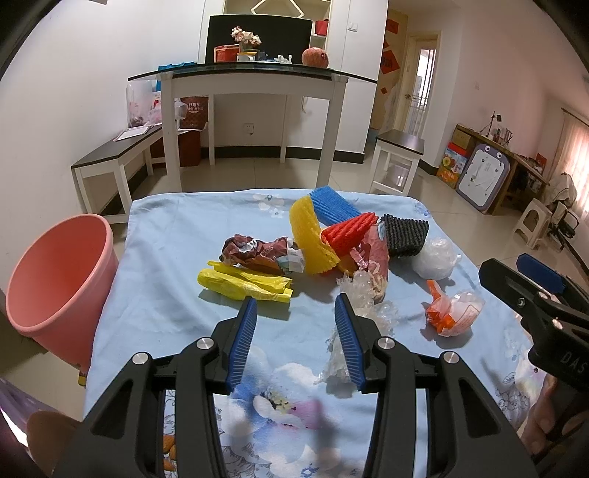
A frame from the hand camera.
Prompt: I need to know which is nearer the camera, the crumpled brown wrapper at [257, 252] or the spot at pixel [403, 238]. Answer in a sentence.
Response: In the comparison between the crumpled brown wrapper at [257, 252] and the spot at pixel [403, 238], the closer to the camera is the crumpled brown wrapper at [257, 252].

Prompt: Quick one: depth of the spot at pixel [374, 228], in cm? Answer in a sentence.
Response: The spot at pixel [374, 228] is at a depth of 25.0 cm.

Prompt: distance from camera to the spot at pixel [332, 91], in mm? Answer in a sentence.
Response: The range from the camera to the spot at pixel [332, 91] is 659 mm.

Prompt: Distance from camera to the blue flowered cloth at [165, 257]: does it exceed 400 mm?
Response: No.

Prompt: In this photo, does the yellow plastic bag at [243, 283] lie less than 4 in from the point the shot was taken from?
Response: No.

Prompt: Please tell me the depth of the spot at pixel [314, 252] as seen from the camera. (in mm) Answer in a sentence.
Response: In camera coordinates, the spot at pixel [314, 252] has a depth of 227 mm.

